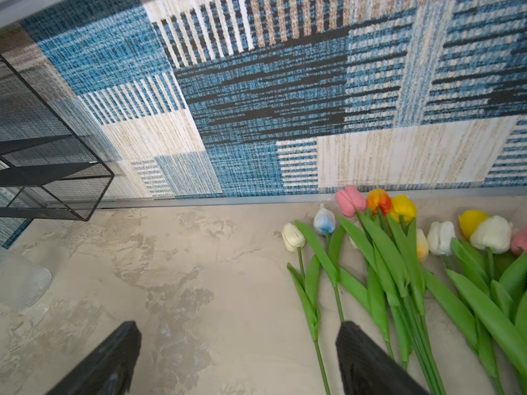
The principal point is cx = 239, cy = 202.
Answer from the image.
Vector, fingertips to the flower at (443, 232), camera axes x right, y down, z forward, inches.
[10.7, -0.6, 8.3]

